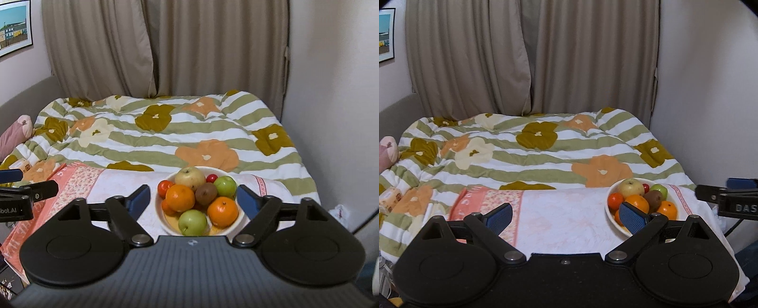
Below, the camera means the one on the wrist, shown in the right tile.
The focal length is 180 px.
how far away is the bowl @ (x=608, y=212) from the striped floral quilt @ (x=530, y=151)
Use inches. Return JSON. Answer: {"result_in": 26.6}
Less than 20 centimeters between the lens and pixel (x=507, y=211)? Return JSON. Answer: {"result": true}
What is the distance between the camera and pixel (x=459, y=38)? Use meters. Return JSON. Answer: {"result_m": 0.914}
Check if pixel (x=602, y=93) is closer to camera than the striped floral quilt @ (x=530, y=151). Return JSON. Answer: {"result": false}
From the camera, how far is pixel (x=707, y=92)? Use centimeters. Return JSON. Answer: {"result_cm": 71.7}
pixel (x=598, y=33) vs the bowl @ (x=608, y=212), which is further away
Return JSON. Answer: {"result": "pixel (x=598, y=33)"}
